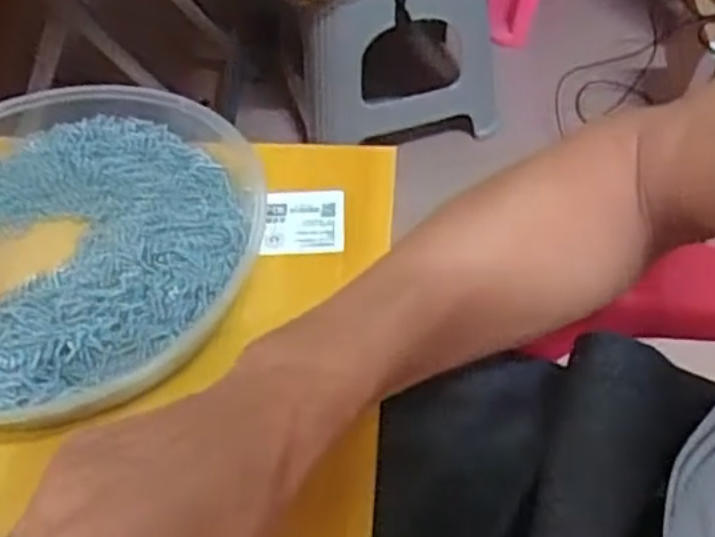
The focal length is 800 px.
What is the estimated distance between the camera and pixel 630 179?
0.362 m

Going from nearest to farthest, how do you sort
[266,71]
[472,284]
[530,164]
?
[472,284] < [530,164] < [266,71]

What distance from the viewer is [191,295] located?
429 mm

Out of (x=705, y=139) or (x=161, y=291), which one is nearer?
(x=705, y=139)

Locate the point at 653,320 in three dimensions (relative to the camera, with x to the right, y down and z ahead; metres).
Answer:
(0.167, 0.029, 0.449)

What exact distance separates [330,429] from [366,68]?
865mm

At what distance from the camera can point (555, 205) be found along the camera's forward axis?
14.24 inches

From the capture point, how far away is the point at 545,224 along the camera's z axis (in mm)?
359

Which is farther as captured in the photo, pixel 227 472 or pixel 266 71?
pixel 266 71

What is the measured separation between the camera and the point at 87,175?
486 millimetres

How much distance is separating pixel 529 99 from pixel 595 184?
0.932 m

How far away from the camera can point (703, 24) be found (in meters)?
1.020

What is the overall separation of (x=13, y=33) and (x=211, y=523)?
35.49 inches

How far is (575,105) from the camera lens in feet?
4.169

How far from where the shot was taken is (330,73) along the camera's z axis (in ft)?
3.620

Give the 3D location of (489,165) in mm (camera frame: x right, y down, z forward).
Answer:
(214, -166, 1275)

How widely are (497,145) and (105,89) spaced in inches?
33.46

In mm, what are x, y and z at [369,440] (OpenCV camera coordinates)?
(6, 77, 368)

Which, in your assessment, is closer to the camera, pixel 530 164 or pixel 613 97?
pixel 530 164

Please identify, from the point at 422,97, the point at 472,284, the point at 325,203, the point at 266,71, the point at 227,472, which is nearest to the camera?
the point at 227,472

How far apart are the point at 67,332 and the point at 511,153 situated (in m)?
0.970

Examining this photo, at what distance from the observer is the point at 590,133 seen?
1.246 feet

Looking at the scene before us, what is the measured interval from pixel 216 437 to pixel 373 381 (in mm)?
62
